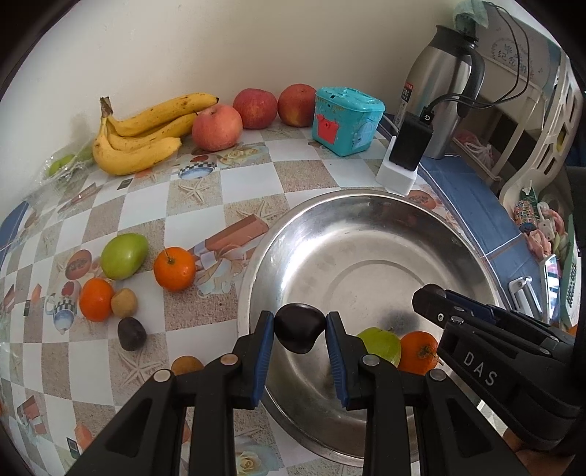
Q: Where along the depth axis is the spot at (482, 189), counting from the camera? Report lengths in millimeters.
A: ~316 mm
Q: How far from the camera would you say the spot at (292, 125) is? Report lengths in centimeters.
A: ~32.9 cm
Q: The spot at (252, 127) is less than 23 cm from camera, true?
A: No
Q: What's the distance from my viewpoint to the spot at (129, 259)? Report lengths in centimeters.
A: ~15.8 cm
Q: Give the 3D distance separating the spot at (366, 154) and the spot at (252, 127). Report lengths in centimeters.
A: ~18.5 cm
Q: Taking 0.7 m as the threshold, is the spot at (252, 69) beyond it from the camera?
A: No
